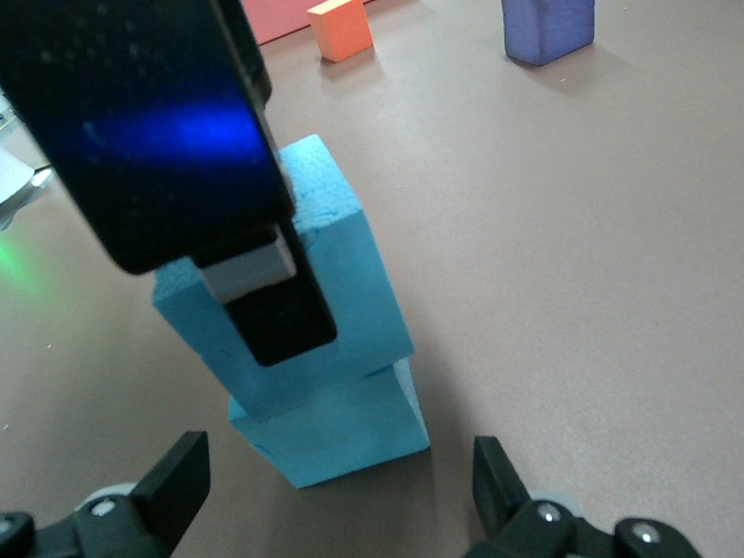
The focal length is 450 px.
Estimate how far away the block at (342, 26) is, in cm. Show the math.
True size ~ 7.3 cm
Endpoints: (316, 37), (366, 18)
Size in the image = sqrt((366 - 316)**2 + (37 - 18)**2) = 53 px
Distance = focal length * true size / size in the image = 450 * 7.3 / 53 = 62.0 cm
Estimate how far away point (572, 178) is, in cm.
28.9
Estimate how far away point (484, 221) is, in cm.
28.6
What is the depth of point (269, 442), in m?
0.169
